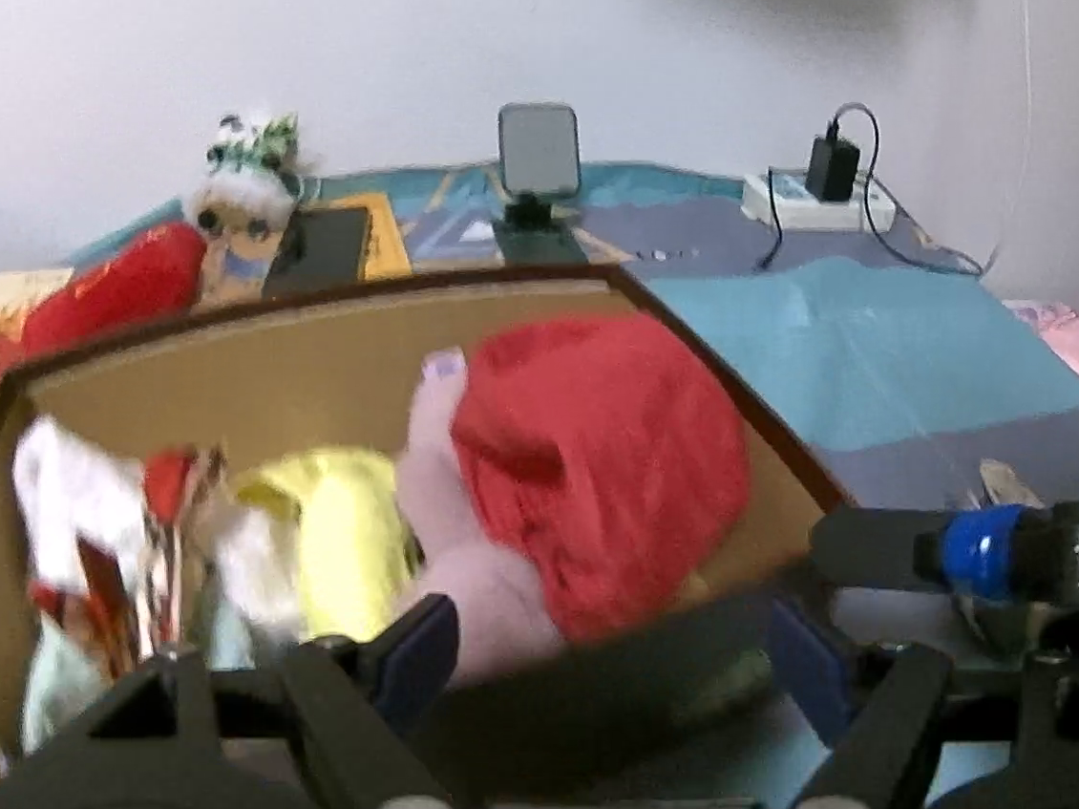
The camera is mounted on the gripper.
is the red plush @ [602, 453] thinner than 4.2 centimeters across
No.
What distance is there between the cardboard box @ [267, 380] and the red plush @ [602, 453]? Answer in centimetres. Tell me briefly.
Roughly 18.0 centimeters.
